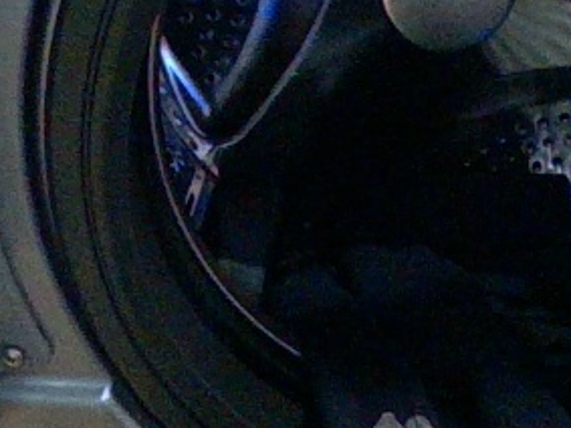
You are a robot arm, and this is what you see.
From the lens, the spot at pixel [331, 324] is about 44.6 centimeters away.
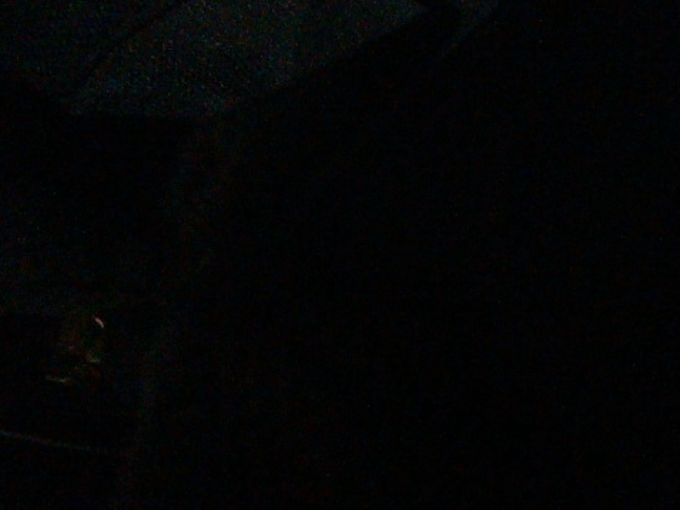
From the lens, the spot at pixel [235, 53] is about 7.7 centimeters away.
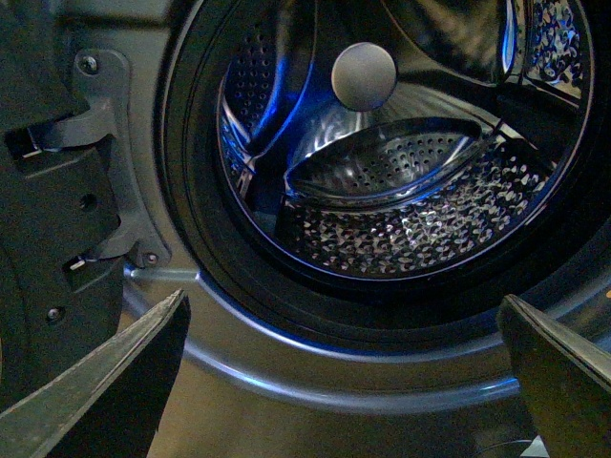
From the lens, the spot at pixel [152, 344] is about 7.9 centimeters away.
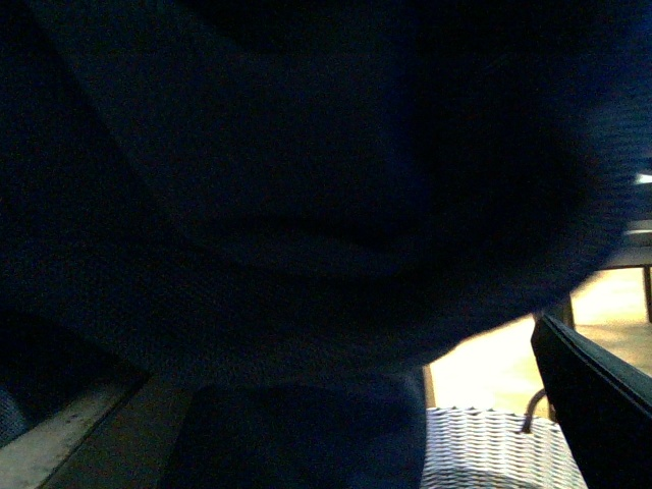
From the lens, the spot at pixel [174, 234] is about 7.0 centimeters away.
